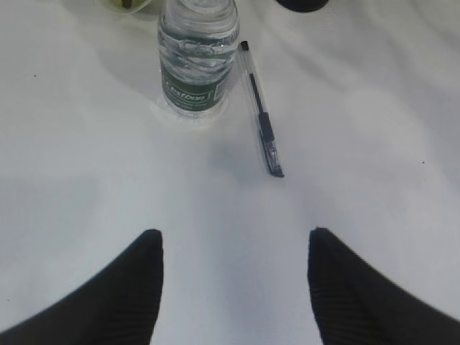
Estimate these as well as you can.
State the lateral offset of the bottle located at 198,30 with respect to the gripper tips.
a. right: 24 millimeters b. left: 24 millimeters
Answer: b. left: 24 millimeters
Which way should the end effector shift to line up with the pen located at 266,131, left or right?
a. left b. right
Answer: b. right
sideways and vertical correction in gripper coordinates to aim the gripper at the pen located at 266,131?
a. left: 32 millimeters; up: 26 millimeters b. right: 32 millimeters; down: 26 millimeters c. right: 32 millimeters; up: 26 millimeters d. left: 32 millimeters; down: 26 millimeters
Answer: b. right: 32 millimeters; down: 26 millimeters
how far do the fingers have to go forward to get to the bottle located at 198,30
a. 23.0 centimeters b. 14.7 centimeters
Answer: b. 14.7 centimeters
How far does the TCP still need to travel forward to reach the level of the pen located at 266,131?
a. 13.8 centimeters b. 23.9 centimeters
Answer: b. 23.9 centimeters
